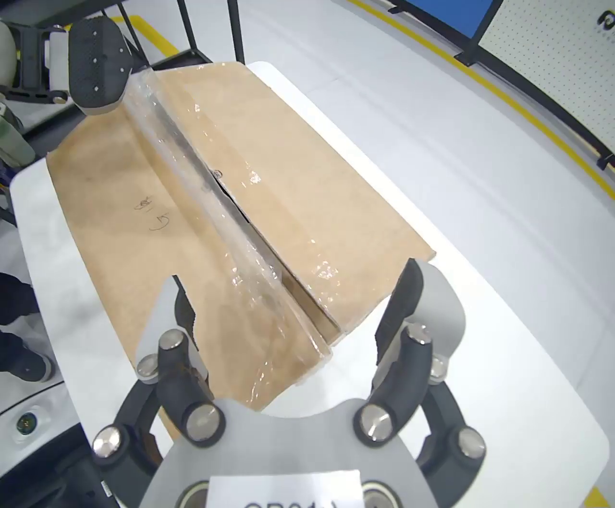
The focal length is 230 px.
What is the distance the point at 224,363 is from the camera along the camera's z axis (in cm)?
15.6

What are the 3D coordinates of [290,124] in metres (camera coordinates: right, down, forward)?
(-0.011, -0.137, 0.233)

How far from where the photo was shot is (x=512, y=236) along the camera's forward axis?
1144mm

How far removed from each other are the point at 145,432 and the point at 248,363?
0.089 m

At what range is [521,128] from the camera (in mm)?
1397

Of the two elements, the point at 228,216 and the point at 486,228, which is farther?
the point at 486,228

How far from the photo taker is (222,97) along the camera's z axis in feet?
0.786

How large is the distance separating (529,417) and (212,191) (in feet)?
1.609

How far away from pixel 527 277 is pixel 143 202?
1547 millimetres

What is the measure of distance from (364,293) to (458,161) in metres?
1.530

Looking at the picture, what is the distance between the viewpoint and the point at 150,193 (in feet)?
0.633

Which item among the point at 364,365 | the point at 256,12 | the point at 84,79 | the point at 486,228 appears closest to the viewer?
the point at 84,79

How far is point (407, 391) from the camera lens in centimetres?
6.3

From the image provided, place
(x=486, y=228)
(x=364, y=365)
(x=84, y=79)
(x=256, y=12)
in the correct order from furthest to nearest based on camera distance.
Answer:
(x=256, y=12) > (x=486, y=228) > (x=364, y=365) > (x=84, y=79)

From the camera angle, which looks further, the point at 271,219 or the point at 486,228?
the point at 486,228

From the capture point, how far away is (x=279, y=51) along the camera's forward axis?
1.526 meters

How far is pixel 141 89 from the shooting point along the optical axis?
21.6 cm

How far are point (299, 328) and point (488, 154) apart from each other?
176.4 centimetres

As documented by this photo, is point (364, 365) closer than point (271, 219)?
No

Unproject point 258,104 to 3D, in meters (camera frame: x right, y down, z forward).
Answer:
(-0.045, -0.164, 0.240)

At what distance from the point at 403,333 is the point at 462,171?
1.575 meters

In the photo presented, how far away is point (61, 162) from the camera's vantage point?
0.681 feet

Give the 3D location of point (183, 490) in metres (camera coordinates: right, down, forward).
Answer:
(-0.024, 0.048, 0.046)
